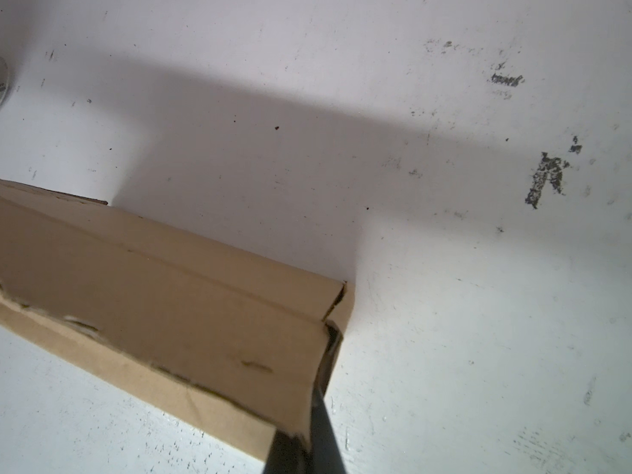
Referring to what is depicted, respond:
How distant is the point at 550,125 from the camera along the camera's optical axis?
0.261 m

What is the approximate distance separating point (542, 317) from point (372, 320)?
0.135m

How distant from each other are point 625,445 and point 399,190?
0.798 ft

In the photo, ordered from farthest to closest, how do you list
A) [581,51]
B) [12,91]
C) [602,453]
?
[12,91], [581,51], [602,453]

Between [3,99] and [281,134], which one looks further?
[3,99]

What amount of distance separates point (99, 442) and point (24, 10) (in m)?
0.536

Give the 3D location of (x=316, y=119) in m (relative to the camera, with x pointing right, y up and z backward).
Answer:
(0.000, 0.113, -0.295)

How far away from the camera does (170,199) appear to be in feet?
1.012

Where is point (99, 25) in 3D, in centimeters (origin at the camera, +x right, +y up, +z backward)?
(-28.0, 25.6, -35.9)

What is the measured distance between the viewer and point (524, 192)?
256 millimetres

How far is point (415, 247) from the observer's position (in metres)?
0.263

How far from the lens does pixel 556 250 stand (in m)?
0.246

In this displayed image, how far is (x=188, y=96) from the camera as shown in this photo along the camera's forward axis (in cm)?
32.3

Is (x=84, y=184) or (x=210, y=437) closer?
(x=210, y=437)

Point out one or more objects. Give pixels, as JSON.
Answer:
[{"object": "box", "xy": [117, 268]}]

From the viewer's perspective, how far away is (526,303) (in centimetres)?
24.4

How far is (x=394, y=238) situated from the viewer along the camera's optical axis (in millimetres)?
268

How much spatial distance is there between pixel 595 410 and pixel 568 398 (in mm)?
18
